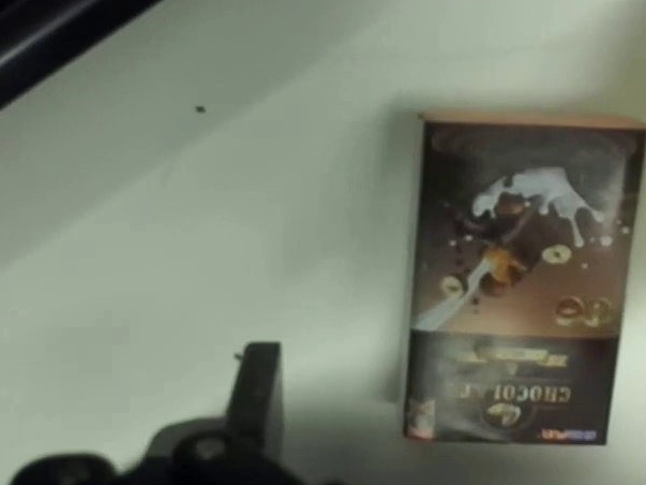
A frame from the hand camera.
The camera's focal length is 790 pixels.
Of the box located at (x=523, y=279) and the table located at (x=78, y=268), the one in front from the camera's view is the box.
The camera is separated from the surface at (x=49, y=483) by 10.5 centimeters.
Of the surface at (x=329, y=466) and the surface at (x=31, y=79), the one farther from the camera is the surface at (x=329, y=466).
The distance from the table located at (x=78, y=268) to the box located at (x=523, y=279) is 10.6 centimeters.
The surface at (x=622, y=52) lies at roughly 17.8 centimeters from the camera.
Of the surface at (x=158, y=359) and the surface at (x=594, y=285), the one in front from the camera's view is the surface at (x=594, y=285).
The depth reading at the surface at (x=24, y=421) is 20.4 centimeters.
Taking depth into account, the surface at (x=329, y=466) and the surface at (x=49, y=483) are 10.9 centimeters apart.
